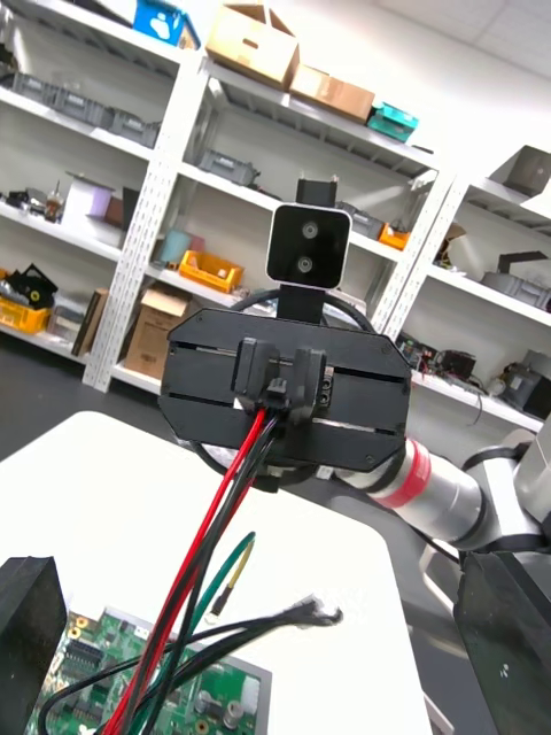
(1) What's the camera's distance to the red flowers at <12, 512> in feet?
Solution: I don't see any red flowers in this image.
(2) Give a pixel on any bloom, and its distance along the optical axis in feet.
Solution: The camera can't see the bloom from here.
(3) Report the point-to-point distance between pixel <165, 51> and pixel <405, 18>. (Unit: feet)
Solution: Approximately 4.3 feet.
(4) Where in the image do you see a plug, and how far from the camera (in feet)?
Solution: <280, 393>, 0.5 feet
